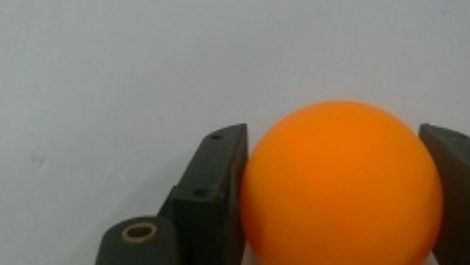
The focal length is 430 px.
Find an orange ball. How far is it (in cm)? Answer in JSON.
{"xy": [339, 198], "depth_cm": 7.4}
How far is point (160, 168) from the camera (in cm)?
11.9
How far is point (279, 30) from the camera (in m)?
0.146
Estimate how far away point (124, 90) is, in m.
0.132
